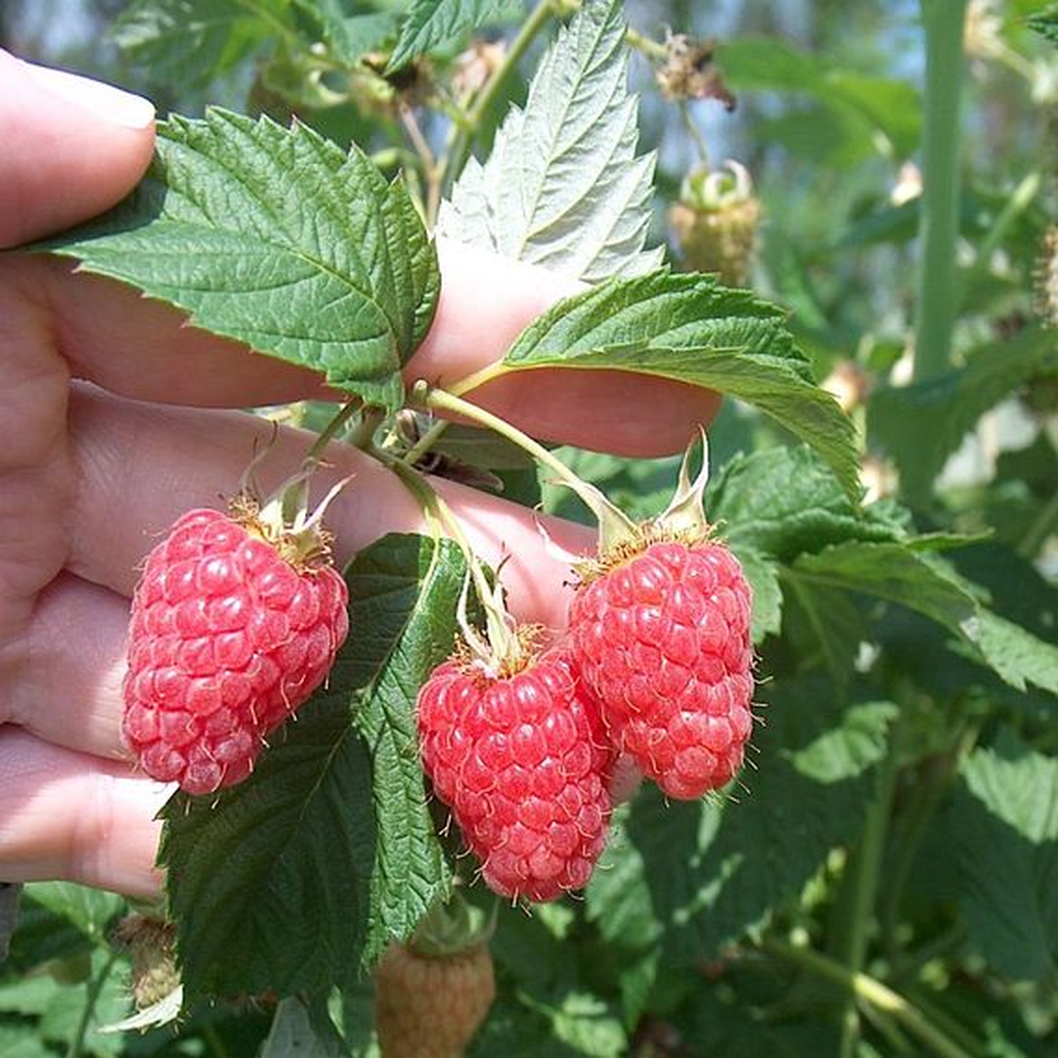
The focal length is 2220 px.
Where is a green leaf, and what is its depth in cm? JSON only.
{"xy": [326, 805], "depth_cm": 22.7}
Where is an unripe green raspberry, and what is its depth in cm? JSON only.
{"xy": [718, 222], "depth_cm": 33.0}
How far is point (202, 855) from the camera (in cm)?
22.3
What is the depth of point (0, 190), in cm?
20.9
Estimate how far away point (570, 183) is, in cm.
24.5
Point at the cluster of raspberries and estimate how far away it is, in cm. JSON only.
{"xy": [470, 712], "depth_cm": 21.5}
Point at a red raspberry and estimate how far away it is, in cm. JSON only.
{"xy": [222, 649], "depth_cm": 20.8}
